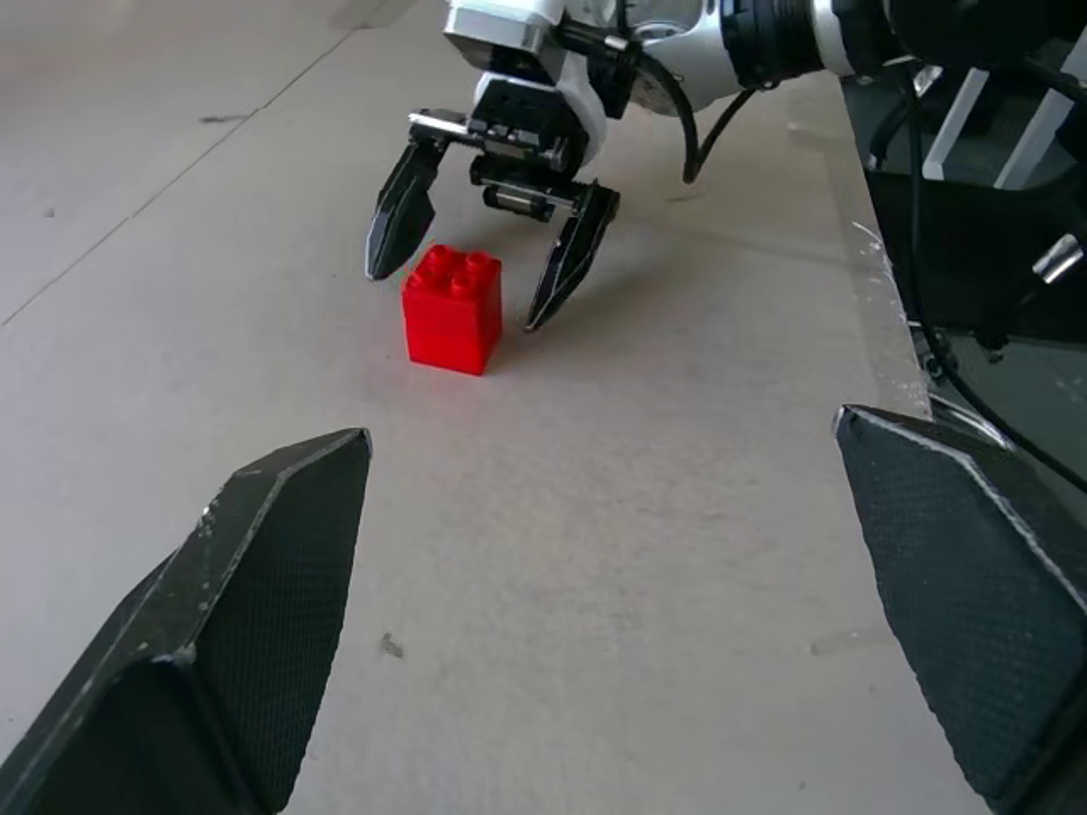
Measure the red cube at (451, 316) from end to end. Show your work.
Physical span ≈ 5.1 cm
Edge pixels: (451, 248), (451, 370)
Span in the image = 370 − 248 = 122 px
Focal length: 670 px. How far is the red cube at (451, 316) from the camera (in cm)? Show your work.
Distance = focal length × physical span ÷ span in the image = 670 × 5.1 ÷ 122 = 28.0 cm
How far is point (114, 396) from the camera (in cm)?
27.2
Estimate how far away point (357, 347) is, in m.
0.295
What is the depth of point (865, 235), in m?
0.365
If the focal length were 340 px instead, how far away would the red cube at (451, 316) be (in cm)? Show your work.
Distance = focal length × physical span ÷ span in the image = 340 × 5.1 ÷ 122 = 14.2 cm
